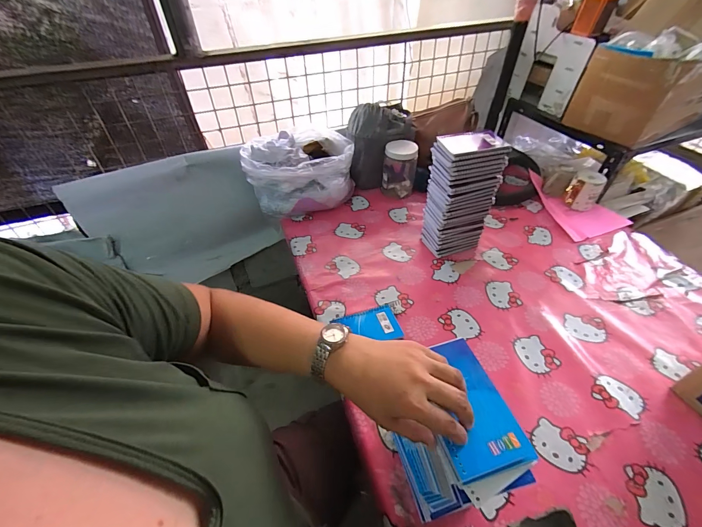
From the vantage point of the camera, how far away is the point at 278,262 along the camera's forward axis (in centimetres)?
123.6

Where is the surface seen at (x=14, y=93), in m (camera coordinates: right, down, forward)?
(-0.744, -0.376, 0.715)

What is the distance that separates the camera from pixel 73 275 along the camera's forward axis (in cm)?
23.9

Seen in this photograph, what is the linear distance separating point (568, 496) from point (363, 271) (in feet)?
1.815

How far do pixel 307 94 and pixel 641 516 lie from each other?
1.166 metres

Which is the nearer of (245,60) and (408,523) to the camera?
(408,523)

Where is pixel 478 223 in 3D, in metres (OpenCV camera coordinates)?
(0.318, -0.101, 0.807)

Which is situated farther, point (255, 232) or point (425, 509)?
point (255, 232)

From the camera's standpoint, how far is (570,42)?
0.975m

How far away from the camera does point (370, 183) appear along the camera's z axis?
1.060 metres

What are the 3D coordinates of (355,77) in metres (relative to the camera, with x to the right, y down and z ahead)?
(0.015, -0.581, 1.010)

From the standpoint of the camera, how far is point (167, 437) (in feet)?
0.753

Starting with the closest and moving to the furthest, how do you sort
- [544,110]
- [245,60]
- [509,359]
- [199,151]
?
[509,359] → [245,60] → [199,151] → [544,110]

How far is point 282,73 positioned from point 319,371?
2.931ft

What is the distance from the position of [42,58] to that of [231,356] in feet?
2.892

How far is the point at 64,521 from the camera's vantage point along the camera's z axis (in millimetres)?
165

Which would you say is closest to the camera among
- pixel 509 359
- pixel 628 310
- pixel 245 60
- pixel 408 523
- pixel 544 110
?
pixel 408 523

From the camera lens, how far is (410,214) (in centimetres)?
96.8

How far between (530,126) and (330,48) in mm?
1010

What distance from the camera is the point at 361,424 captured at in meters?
0.556

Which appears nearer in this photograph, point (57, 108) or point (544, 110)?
point (57, 108)

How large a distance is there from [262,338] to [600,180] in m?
1.034

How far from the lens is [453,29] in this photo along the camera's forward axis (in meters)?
1.022
